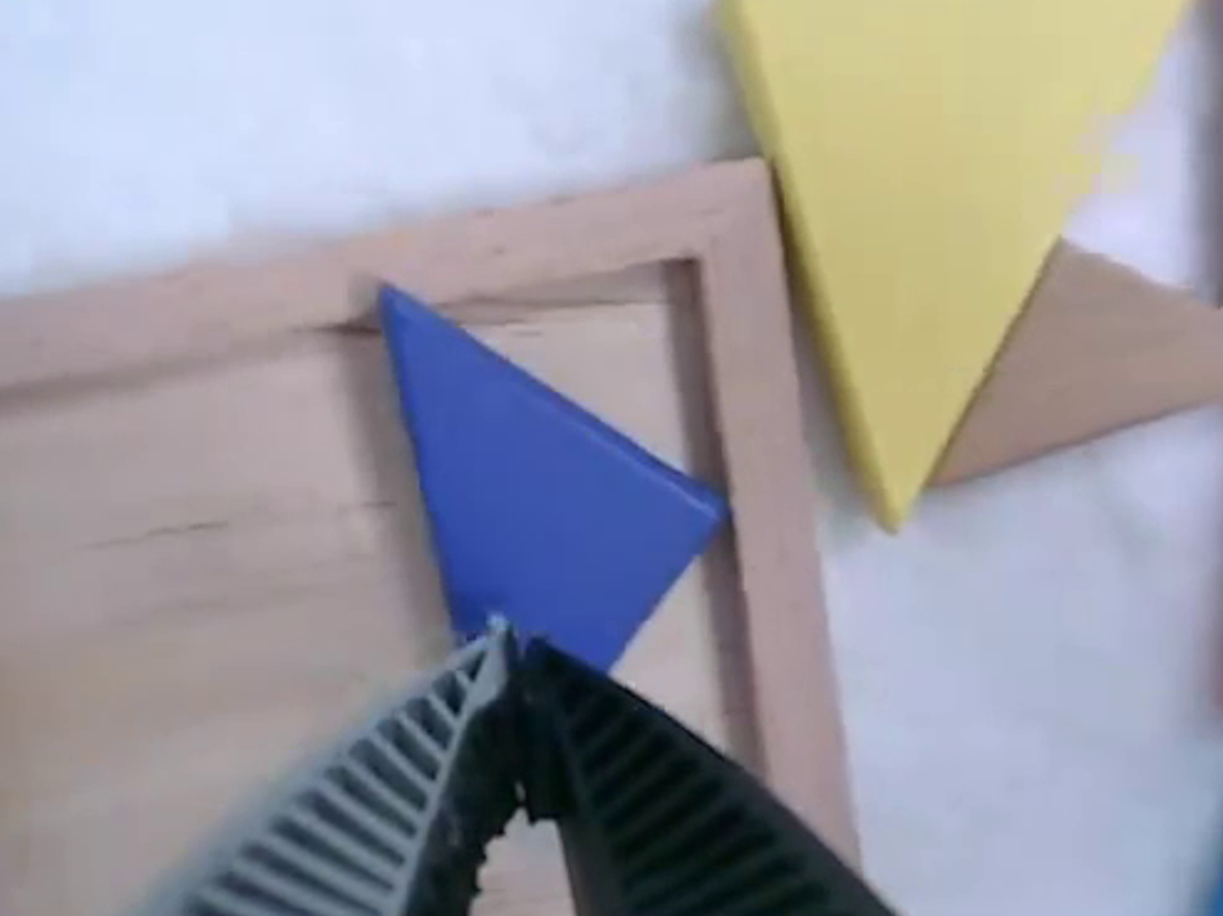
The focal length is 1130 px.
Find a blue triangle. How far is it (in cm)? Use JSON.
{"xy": [566, 527], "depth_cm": 12.7}
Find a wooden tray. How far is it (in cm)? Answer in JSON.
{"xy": [115, 564], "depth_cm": 13.1}
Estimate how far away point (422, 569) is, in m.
0.131
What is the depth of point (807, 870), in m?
0.093
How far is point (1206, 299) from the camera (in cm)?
13.0
